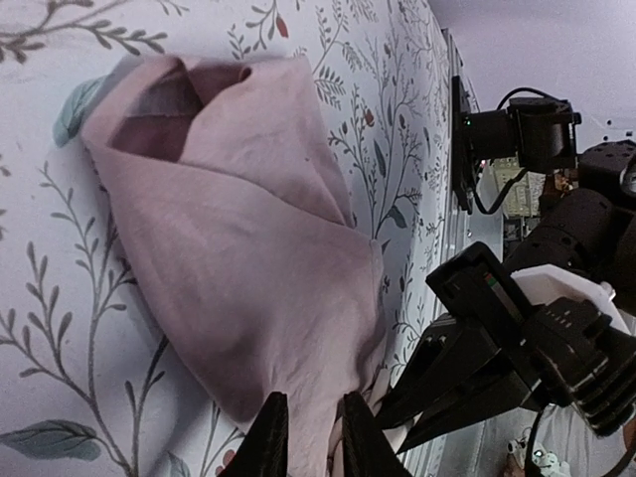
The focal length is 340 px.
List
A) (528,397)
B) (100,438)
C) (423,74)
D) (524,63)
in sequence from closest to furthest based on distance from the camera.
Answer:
(100,438) < (528,397) < (423,74) < (524,63)

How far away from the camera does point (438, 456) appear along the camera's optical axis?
0.299 metres

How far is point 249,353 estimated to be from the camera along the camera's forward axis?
0.316ft

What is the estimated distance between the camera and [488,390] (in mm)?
129

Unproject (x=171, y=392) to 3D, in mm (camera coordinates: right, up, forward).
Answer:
(-42, -46, 85)

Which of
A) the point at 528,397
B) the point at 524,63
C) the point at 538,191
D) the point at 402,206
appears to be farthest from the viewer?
the point at 538,191

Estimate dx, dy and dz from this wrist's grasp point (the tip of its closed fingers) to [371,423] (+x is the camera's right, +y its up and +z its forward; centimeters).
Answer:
(1.3, 0.6, -2.1)

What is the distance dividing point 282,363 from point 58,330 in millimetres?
69

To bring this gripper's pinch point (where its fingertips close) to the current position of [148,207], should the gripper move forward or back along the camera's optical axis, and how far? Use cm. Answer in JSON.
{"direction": "back", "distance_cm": 2.1}

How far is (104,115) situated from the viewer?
70 mm

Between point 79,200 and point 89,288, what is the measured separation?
0.071ft

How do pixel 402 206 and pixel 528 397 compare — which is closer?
pixel 528 397

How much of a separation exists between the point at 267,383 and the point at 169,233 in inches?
2.26

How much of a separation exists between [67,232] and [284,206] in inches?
2.48

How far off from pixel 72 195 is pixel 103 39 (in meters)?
0.045

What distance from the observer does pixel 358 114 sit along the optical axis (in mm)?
182

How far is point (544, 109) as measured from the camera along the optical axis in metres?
0.300

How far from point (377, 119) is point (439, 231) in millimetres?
139

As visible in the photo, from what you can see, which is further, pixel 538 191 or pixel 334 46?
pixel 538 191

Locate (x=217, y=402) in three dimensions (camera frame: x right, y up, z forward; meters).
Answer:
(-0.031, -0.053, 0.095)

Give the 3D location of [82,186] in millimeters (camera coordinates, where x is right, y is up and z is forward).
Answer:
(-57, 12, 69)

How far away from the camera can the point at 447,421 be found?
0.437 ft

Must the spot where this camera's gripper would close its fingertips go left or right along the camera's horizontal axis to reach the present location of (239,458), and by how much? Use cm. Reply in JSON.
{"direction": "left", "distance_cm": 1.6}

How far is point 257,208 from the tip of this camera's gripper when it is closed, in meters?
0.062

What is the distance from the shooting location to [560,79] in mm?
464

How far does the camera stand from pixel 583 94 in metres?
0.469

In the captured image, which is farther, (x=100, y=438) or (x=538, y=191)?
(x=538, y=191)
